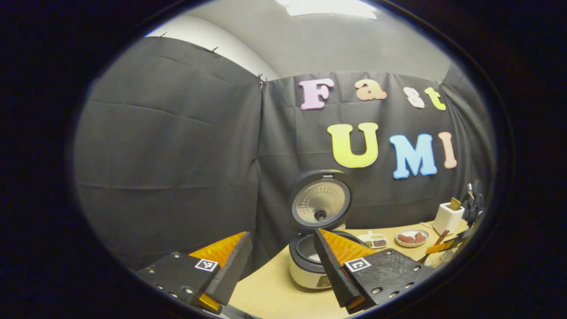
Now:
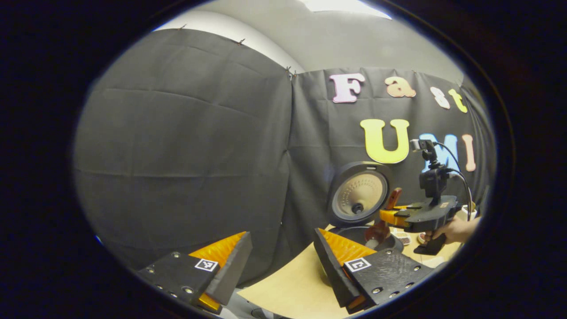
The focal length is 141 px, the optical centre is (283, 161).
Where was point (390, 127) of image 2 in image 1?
[358, 131]
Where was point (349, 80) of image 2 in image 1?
[318, 86]
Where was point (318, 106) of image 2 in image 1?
[286, 114]
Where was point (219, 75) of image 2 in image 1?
[188, 86]
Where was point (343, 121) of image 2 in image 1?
[311, 127]
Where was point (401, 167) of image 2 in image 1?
[370, 170]
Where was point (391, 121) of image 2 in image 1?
[359, 125]
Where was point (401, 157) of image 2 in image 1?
[370, 160]
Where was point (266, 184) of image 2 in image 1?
[235, 193]
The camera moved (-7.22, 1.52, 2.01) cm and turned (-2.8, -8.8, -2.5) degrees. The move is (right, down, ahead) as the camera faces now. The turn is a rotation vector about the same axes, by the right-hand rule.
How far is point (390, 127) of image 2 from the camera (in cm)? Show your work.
In image 1: (358, 131)
Lens distortion: too large to triangulate
Depth ~ 73.2 cm
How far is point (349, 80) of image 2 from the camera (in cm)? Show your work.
In image 1: (318, 86)
Lens distortion: too large to triangulate
Depth ~ 90.3 cm
